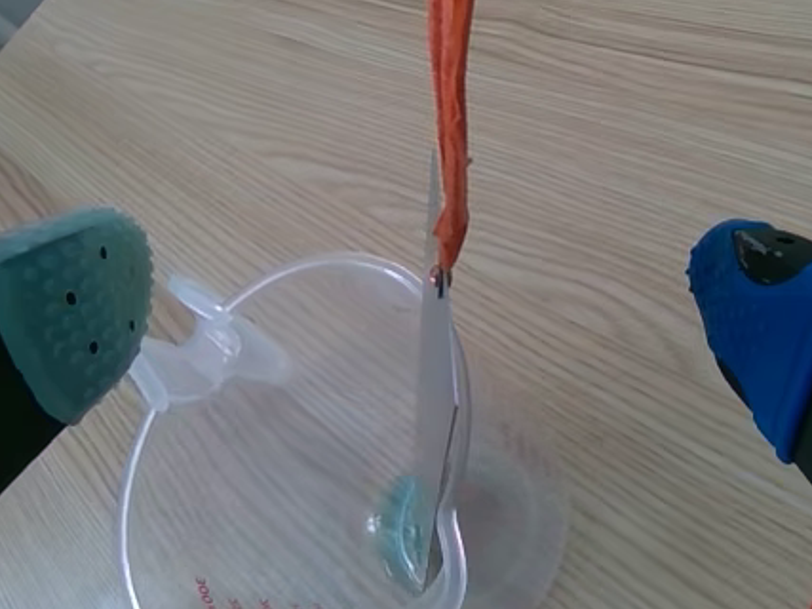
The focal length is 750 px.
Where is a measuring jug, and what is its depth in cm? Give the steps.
Pixel: (270, 543)
Endpoints: (123, 498), (536, 435)
Span in the image = √((536 - 123)² + (498 - 435)²) = 418 px
True span ≈ 11.7 cm
Distance = focal length · true span / span in the image = 750 · 11.7 / 418 = 21.0 cm
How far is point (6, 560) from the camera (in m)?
0.308
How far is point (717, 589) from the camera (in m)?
0.190
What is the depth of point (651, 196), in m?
0.255
